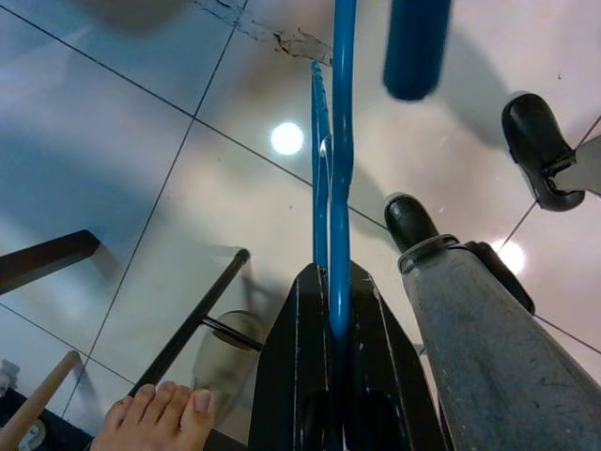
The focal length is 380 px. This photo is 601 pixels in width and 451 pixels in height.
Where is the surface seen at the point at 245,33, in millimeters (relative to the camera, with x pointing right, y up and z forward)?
(-97, 328, 651)

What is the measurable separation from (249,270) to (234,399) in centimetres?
31.1

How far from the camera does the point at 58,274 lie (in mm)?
840

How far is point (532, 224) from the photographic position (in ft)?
2.17

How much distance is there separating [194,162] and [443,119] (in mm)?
448

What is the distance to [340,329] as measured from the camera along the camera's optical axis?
0.246 feet

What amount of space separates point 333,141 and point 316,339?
0.04 metres

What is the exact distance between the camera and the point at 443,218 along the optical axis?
673 millimetres

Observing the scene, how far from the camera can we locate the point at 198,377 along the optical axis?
2.725 ft

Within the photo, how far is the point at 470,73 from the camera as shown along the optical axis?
0.62 metres

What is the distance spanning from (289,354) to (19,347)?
1.08 m

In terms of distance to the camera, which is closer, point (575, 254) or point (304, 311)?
point (304, 311)

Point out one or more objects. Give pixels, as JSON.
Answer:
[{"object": "hanger", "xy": [340, 140]}, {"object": "tiled floor", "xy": [142, 149]}]

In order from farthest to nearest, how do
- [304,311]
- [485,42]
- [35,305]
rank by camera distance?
[35,305] → [485,42] → [304,311]

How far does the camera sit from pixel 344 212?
7.7 cm

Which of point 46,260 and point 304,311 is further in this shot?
point 46,260

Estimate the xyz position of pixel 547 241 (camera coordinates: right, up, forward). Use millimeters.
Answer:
(429, -27, 664)

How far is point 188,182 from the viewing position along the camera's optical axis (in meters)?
0.73
